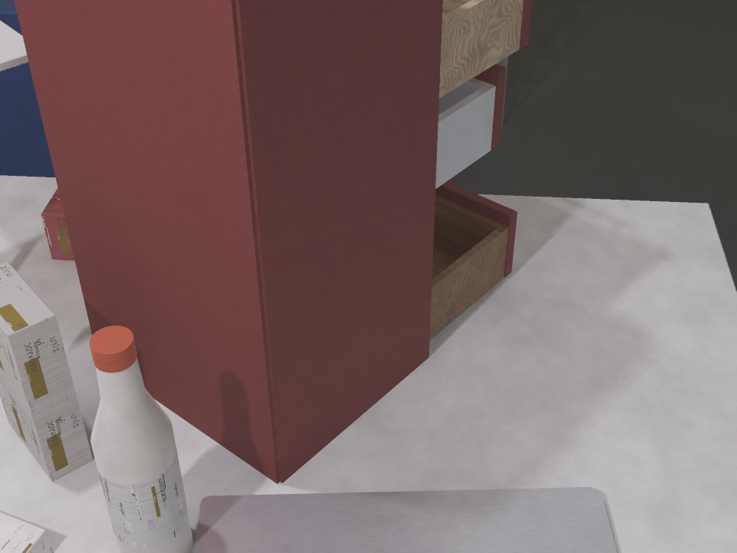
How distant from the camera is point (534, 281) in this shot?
3.679 ft

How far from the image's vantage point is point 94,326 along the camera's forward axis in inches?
39.02

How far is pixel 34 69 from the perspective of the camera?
82.5 centimetres

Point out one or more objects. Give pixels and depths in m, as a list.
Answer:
- box (38, 379): 0.836 m

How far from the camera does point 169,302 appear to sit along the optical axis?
0.867 metres

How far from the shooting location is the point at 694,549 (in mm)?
840

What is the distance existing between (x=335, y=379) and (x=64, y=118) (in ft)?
1.037

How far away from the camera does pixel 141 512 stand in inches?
30.32

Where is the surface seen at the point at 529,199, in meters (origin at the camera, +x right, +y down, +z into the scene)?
(0.197, -0.094, 1.249)

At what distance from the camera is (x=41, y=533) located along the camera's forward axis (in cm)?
82.2

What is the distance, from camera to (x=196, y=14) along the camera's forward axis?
2.140 ft

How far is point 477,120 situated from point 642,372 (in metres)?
0.301

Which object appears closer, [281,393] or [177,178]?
[177,178]

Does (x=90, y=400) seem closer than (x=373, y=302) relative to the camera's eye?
No

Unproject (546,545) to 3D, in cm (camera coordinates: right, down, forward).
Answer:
(14.5, 21.9, 83.0)

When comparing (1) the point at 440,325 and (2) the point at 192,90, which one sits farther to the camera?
(1) the point at 440,325

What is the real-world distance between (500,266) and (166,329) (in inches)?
15.10

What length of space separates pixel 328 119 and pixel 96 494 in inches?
15.68
